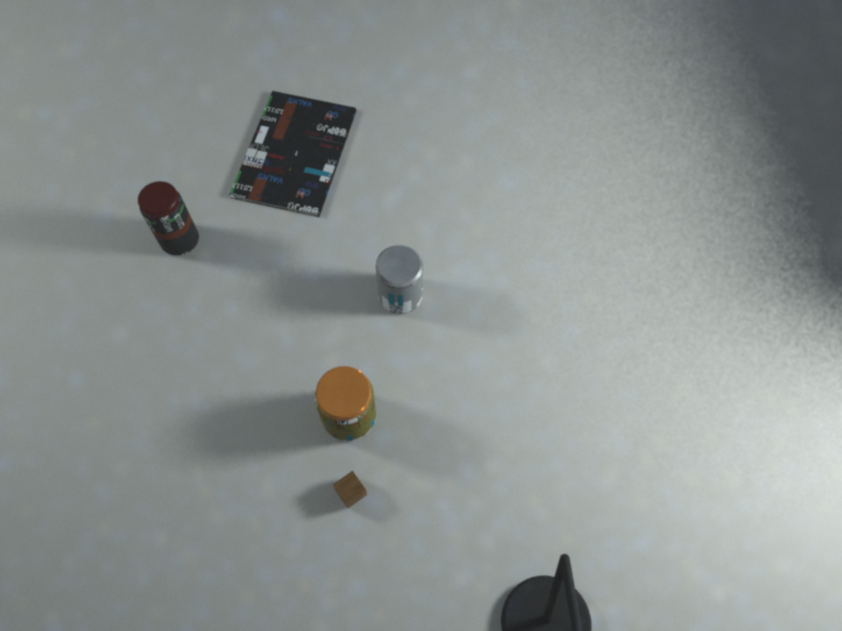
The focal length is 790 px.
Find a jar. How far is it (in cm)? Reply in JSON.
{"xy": [167, 217], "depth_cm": 125.1}
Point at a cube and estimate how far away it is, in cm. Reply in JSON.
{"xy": [350, 489], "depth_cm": 115.7}
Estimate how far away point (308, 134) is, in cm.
145.2
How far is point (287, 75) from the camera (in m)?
1.523
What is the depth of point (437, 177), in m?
1.428
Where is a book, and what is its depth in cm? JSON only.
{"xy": [294, 153], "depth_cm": 143.4}
